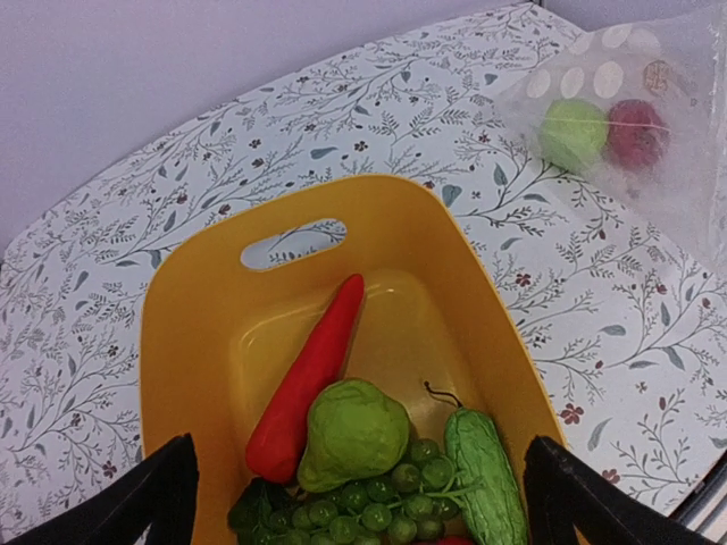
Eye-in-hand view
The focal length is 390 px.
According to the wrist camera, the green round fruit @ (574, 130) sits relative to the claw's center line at 6.9 centimetres up.
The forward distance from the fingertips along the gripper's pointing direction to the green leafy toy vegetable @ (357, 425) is 9.1 centimetres.
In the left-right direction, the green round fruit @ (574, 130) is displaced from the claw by 21.5 centimetres right.
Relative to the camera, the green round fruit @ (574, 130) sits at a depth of 33.5 centimetres.
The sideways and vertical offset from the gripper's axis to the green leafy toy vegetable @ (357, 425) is 0.2 centimetres left and 8.8 centimetres down.
